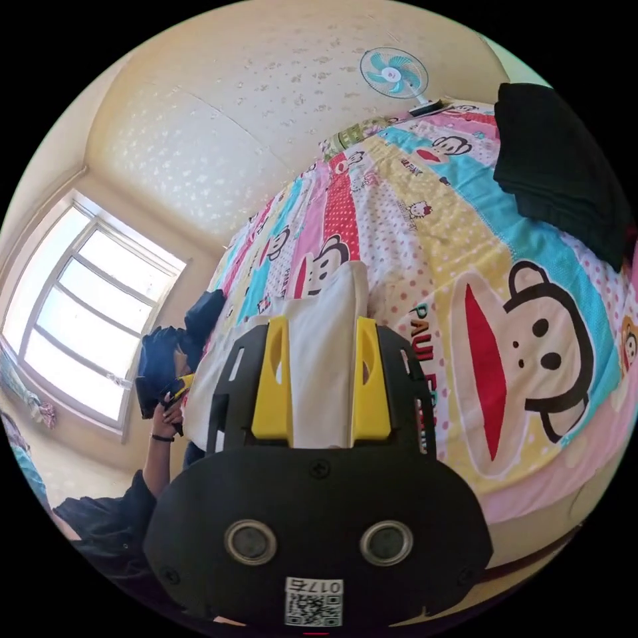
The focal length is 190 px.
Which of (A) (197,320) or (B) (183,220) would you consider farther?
(B) (183,220)

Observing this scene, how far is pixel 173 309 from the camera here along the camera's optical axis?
1561mm

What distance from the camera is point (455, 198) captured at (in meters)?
0.241

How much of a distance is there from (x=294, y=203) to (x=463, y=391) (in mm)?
1061

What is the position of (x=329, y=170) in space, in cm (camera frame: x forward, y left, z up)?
(83.8, -6.2, 88.2)

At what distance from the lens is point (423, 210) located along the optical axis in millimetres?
285

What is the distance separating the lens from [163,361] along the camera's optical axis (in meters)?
0.631

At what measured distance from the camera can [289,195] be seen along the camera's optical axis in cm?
107.5

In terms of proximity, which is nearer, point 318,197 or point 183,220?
point 318,197

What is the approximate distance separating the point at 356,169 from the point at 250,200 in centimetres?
129.0

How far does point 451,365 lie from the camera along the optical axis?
0.157 metres

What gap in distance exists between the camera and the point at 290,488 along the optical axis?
39 millimetres

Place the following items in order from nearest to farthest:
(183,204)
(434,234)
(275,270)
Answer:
1. (434,234)
2. (275,270)
3. (183,204)

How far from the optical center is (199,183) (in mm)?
1200

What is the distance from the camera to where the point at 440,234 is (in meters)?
0.238

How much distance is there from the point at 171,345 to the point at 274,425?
912 millimetres

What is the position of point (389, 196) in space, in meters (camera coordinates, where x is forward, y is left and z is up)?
(0.373, -0.174, 0.319)

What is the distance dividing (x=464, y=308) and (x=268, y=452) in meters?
0.224

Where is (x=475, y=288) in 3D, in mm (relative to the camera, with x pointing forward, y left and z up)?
(166, -181, 43)

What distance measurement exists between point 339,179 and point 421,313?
0.762 m

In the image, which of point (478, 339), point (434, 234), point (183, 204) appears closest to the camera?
point (478, 339)

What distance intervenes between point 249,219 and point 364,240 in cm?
166.9

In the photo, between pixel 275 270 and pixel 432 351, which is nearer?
pixel 432 351
